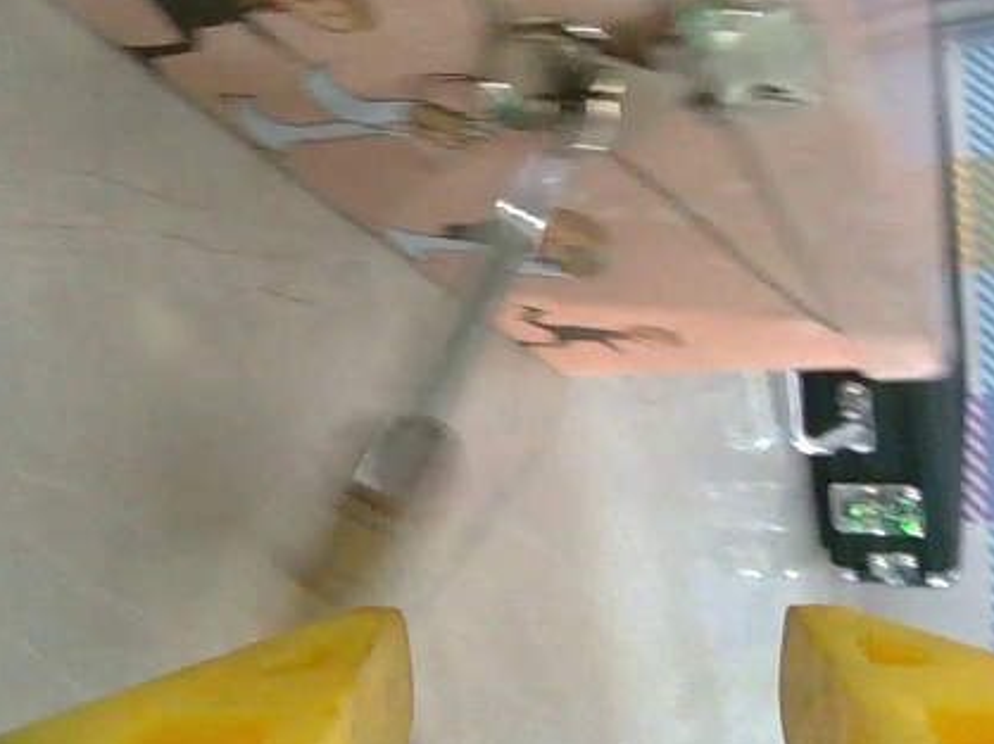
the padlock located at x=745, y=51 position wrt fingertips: 2 cm to the right, 5 cm up and 3 cm forward
